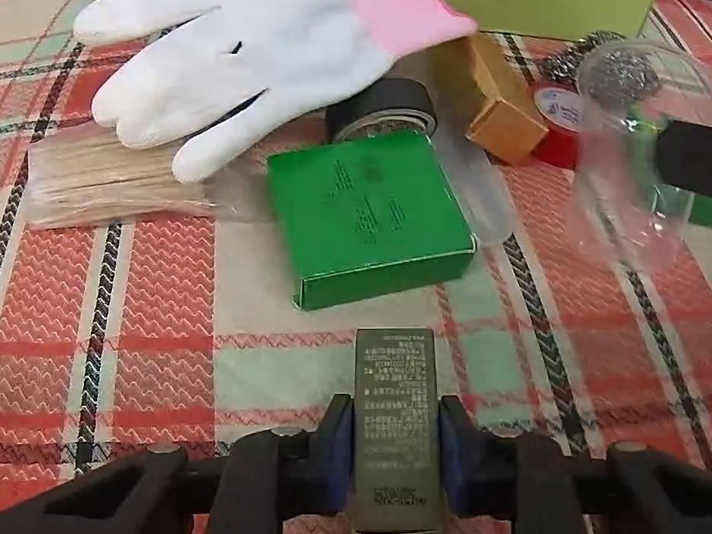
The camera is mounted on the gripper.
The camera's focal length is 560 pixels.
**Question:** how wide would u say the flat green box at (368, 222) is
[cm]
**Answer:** A gripper closing on the flat green box at (368, 222) needs an opening of about 6.4 centimetres.

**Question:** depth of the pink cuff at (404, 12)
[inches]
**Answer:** The depth of the pink cuff at (404, 12) is 9.3 inches.

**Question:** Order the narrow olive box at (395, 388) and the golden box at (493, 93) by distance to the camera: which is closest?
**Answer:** The nearer to the camera, of the narrow olive box at (395, 388) and the golden box at (493, 93), is the narrow olive box.

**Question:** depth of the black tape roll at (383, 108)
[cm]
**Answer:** The black tape roll at (383, 108) has a depth from the camera of 21.5 centimetres.

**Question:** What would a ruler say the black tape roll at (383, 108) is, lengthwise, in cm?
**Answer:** The longest side of the black tape roll at (383, 108) is approximately 4.3 centimetres.

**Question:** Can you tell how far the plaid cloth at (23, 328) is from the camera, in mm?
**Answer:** The plaid cloth at (23, 328) lies at roughly 168 millimetres from the camera.

